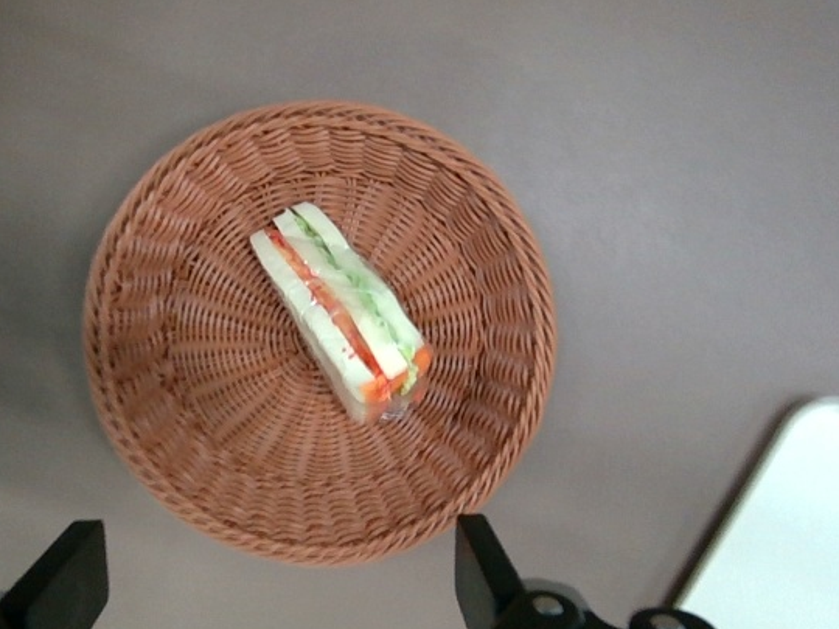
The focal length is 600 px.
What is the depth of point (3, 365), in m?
0.424
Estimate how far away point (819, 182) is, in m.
0.420
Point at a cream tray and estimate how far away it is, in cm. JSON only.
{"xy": [794, 562], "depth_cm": 47.0}
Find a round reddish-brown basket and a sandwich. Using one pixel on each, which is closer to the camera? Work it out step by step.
Round reddish-brown basket: at (171, 454), depth ~ 40.1 cm
Sandwich: at (339, 309), depth ~ 32.4 cm
Comparison: 32.4 < 40.1
Answer: sandwich
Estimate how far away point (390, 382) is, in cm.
30.5
